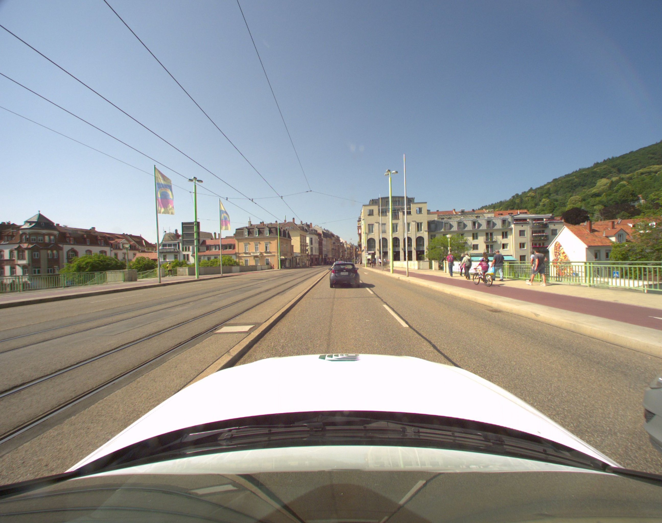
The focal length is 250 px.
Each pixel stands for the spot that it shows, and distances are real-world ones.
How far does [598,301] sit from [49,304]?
22088mm

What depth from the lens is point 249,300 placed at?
386 inches

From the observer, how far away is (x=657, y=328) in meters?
4.53

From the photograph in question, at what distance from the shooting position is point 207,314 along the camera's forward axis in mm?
7111

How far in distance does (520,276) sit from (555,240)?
1823 inches

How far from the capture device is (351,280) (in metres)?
13.9

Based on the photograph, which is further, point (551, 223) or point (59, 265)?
point (59, 265)

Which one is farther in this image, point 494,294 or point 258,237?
point 258,237

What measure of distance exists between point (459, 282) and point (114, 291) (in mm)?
21593

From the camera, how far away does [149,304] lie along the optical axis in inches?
376

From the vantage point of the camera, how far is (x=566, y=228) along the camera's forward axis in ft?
148

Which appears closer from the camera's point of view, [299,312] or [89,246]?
[299,312]

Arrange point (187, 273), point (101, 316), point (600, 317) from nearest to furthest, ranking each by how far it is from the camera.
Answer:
point (600, 317) < point (101, 316) < point (187, 273)

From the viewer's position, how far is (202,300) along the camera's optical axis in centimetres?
1024

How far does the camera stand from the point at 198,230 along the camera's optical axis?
26.8m

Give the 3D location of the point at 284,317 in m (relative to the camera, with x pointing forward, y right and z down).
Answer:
(6.91, -1.43, 1.57)

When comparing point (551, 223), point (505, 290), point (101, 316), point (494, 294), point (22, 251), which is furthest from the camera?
point (22, 251)

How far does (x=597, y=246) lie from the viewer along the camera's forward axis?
41.2 m

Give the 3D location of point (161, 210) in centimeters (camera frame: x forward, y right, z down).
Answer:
(2125, -1497, -420)

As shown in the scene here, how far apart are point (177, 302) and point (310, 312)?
5.96 meters

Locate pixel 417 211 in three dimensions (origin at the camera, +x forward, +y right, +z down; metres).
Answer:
(66.67, 21.96, -12.78)

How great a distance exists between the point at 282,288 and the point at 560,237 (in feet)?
183

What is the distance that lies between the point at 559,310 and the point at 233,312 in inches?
344
